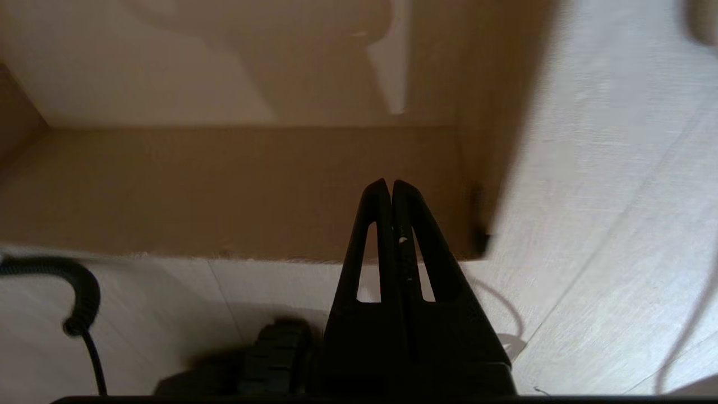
Q: Has the surface at (x=557, y=177) got more than 16 in of space between it and the camera? Reply YES or NO.
A: NO
Q: Find the distance between the surface at (x=38, y=134) and the camera.
A: 11.3 in, roughly.
Q: Is the surface at (x=76, y=100) farther from the camera than the surface at (x=635, y=286), or is it the other way around?
A: The surface at (x=635, y=286) is farther.
Q: Which has the lower depth value, the surface at (x=127, y=287) or the surface at (x=49, y=222)?
A: The surface at (x=49, y=222) is closer to the camera.
Q: Report the depth value at the surface at (x=694, y=85).
A: That's 8.7 in.
Q: Compute the norm of the vector from the surface at (x=635, y=286) to the surface at (x=694, y=85).
A: Estimated: 9.4 in.
Q: Calculate the distance from the surface at (x=76, y=100) to the surface at (x=127, y=287).
A: 11.2 in
